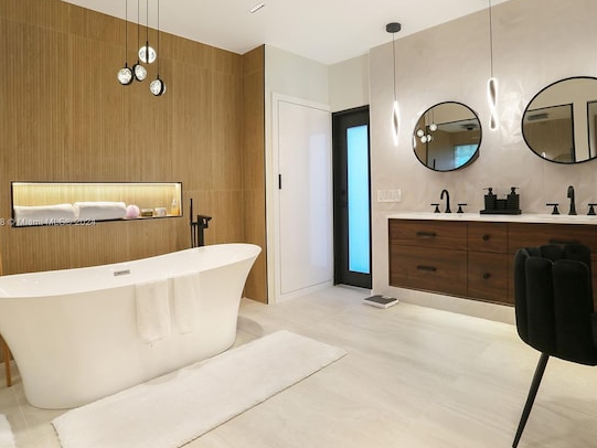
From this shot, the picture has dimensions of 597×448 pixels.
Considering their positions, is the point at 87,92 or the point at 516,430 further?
the point at 87,92

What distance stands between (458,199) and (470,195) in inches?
4.6

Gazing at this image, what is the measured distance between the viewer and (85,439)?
192 centimetres

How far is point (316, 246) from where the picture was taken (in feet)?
15.5

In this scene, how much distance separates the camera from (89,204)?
3.29m

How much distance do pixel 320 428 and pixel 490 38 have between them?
11.4 ft

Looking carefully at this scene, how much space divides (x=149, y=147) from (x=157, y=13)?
1156mm

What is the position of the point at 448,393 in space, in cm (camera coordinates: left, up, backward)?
(-89, -100, -226)

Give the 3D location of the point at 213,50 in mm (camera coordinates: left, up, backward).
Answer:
(900, 1846, -4116)

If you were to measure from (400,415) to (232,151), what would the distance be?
10.5ft

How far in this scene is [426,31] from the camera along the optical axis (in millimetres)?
3819

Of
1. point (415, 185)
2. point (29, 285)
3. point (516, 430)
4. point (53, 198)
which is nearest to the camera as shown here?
point (516, 430)

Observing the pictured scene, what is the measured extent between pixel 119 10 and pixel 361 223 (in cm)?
328

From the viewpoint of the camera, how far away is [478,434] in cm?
188

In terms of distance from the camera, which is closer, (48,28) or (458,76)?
(48,28)

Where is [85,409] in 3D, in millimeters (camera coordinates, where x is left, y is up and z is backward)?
(1189, -1040, -2189)

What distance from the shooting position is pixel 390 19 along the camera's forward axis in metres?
3.58

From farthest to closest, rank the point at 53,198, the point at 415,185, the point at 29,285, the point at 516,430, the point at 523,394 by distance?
the point at 415,185 → the point at 53,198 → the point at 29,285 → the point at 523,394 → the point at 516,430

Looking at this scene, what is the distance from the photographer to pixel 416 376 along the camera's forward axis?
2.47 metres

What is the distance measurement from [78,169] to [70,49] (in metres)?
0.96

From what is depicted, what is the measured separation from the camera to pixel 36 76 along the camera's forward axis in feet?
9.82

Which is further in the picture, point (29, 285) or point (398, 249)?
point (398, 249)

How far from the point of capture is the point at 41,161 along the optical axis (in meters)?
3.02
